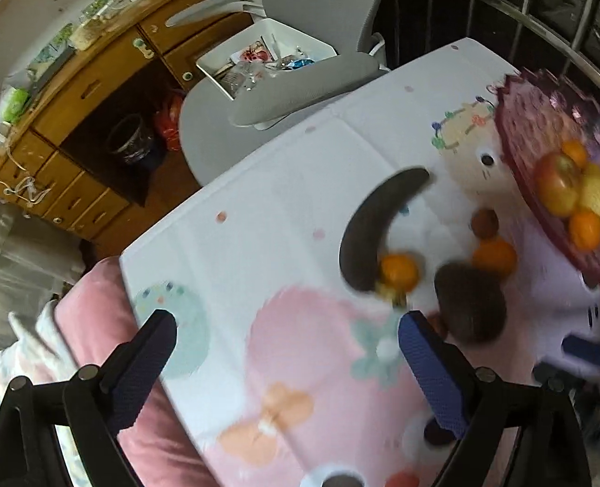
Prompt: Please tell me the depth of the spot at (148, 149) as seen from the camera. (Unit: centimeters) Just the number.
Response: 115

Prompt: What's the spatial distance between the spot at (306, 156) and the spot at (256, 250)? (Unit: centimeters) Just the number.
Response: 12

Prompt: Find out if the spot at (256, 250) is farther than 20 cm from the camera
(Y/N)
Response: Y

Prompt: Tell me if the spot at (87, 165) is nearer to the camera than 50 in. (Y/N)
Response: Y

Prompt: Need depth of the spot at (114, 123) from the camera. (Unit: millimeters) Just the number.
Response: 1102

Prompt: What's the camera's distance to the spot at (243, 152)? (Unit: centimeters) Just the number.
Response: 60

